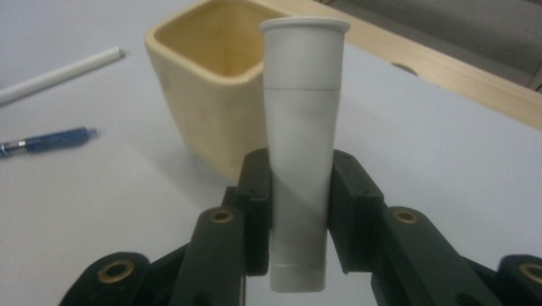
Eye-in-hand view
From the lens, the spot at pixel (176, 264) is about seven centimetres away.
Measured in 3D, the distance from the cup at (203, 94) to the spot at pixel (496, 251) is twenty-three centimetres.
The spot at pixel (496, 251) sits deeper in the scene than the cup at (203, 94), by five centimetres.
